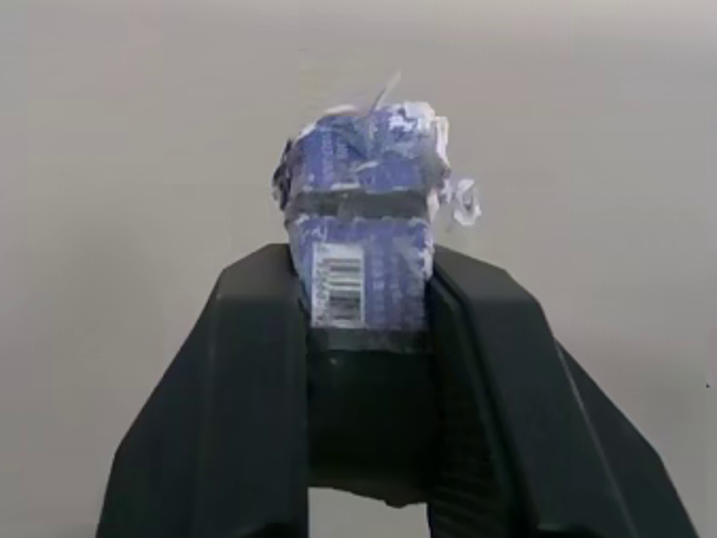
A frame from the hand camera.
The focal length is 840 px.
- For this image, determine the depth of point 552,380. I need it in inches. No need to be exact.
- About 3 in.
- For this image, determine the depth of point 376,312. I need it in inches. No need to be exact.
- About 3 in.
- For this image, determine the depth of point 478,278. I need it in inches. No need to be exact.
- About 3 in.
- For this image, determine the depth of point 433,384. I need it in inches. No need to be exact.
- About 3 in.
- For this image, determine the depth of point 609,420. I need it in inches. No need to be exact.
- About 3 in.
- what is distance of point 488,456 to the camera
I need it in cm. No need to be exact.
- About 7 cm.
